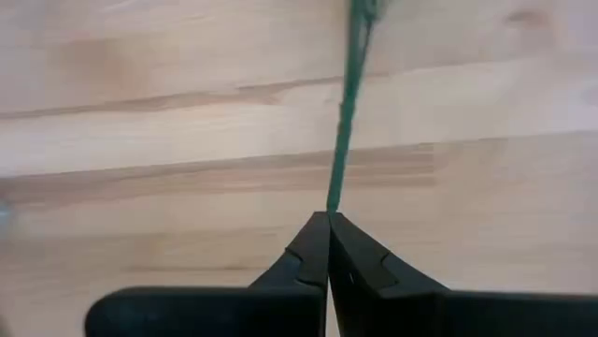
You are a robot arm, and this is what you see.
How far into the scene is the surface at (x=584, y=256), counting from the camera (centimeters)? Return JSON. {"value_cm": 18.0}
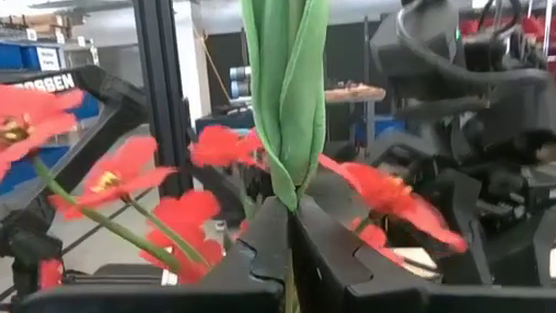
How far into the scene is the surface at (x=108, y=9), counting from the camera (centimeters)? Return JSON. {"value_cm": 388.3}
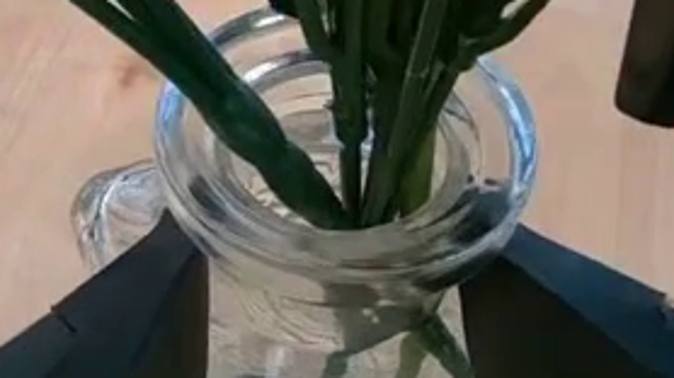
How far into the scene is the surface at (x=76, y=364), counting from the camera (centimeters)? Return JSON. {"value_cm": 6.3}
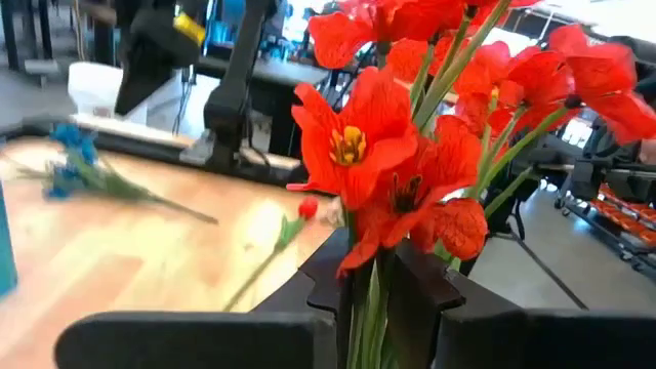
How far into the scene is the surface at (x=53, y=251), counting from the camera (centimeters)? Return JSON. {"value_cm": 38.2}
